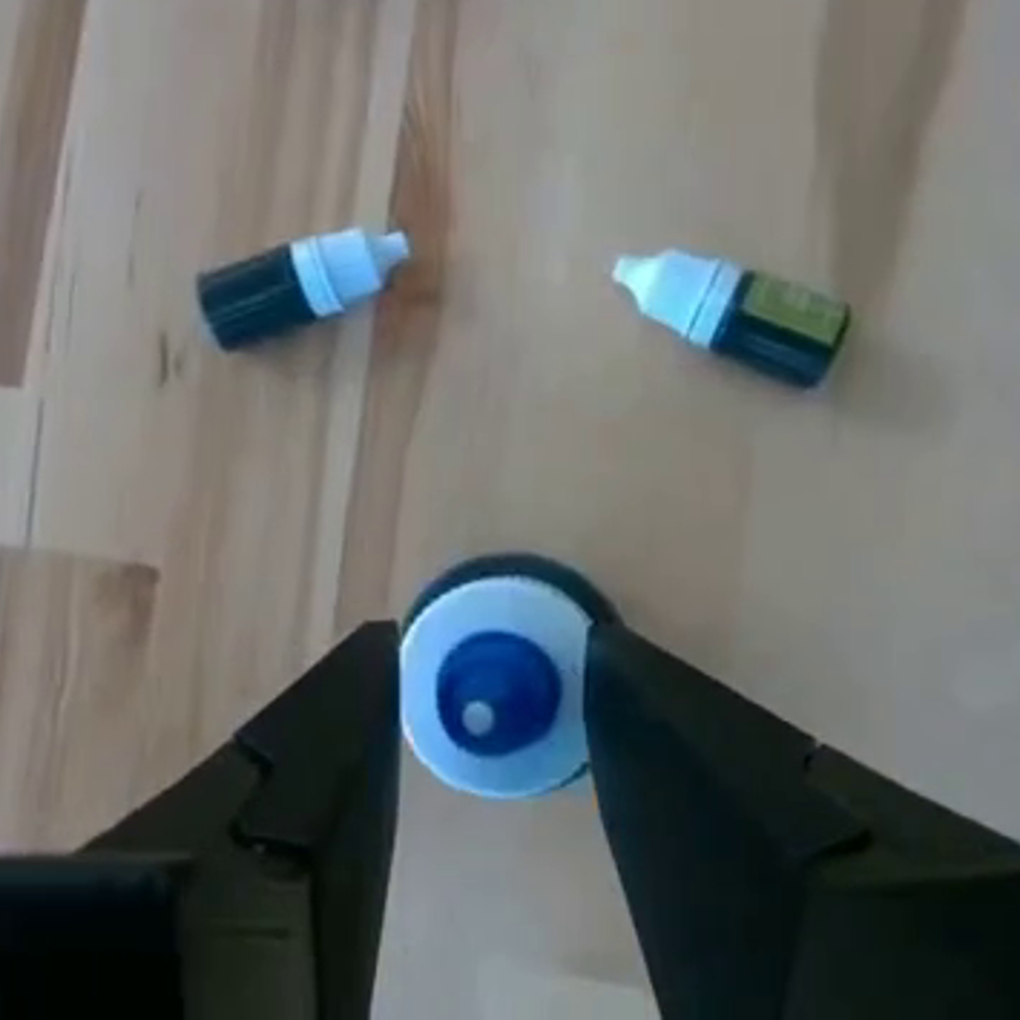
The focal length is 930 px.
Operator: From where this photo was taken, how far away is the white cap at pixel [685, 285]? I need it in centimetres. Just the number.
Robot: 19.7
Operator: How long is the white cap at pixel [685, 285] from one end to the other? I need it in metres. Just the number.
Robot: 0.025
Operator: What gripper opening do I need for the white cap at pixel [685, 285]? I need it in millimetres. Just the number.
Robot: 16
